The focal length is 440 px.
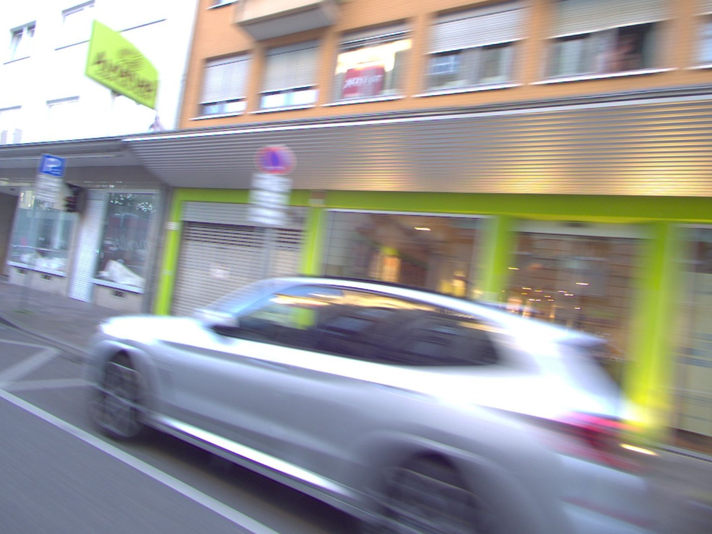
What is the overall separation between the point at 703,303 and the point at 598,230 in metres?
1.57

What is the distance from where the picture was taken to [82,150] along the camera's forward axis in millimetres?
10965

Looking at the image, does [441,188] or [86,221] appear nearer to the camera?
[441,188]

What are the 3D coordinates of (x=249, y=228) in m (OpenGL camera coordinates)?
(-2.40, 0.85, -9.84)

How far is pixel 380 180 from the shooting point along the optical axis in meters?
7.72

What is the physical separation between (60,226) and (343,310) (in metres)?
17.1

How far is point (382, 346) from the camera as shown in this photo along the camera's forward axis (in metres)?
4.37

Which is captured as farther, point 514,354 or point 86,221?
point 86,221

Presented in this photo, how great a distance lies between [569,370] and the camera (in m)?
2.41

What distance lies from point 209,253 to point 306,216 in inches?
115

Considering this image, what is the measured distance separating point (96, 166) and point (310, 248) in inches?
314

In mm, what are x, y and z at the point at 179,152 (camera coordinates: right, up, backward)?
(-3731, 2323, -9141)

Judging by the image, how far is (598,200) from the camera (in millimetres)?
6610

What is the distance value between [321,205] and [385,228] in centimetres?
241

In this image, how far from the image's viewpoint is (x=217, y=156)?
8775 mm

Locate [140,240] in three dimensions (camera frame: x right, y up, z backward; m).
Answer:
(-9.50, 1.13, -18.88)

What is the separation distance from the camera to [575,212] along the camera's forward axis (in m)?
6.73

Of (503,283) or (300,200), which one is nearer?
(503,283)

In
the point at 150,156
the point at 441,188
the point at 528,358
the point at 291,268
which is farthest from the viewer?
the point at 150,156

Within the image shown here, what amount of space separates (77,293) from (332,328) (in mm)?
12340

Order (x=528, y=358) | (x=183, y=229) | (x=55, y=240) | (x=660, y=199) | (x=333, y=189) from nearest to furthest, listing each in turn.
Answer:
1. (x=528, y=358)
2. (x=660, y=199)
3. (x=333, y=189)
4. (x=183, y=229)
5. (x=55, y=240)

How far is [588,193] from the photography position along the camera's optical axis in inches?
258

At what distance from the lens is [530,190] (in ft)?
22.4
